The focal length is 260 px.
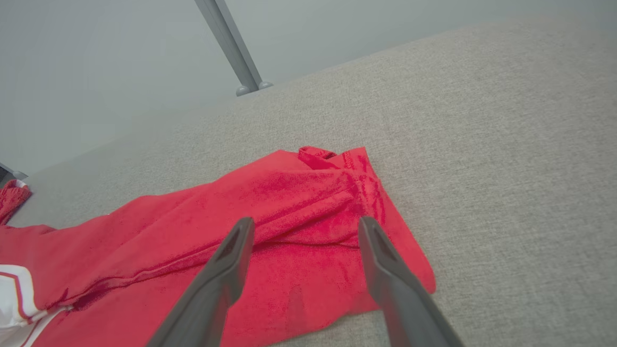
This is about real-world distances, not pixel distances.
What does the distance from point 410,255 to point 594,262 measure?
0.305 ft

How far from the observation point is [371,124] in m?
0.244

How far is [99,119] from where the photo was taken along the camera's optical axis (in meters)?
0.748

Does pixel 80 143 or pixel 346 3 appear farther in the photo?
pixel 80 143

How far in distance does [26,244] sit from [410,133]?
14.87 inches

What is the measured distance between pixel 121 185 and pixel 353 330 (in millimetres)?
304

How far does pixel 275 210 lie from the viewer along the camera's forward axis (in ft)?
0.549

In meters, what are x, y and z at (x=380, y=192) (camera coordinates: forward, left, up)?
(0.170, -0.046, -0.012)

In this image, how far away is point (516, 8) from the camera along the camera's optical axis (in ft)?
1.715

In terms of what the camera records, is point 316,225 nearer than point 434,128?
Yes

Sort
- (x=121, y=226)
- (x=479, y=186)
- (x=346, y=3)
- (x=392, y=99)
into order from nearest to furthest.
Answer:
1. (x=479, y=186)
2. (x=121, y=226)
3. (x=392, y=99)
4. (x=346, y=3)

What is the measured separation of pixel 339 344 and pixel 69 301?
0.669 ft

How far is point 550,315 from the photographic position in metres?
0.120

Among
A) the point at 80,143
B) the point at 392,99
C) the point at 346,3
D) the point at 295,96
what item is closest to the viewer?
the point at 392,99

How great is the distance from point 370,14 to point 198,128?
42.2cm

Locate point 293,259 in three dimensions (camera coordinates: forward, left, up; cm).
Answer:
(16.5, 1.0, -5.6)

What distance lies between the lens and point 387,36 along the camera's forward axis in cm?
57.6

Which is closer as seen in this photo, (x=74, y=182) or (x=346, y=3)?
(x=74, y=182)

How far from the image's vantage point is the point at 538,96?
216 millimetres

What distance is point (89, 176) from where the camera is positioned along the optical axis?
35.1 centimetres

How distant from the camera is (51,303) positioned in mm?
180

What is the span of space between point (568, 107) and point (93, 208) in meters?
0.460

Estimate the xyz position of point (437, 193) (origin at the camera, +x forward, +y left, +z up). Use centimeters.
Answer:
(17.9, -8.8, -1.4)
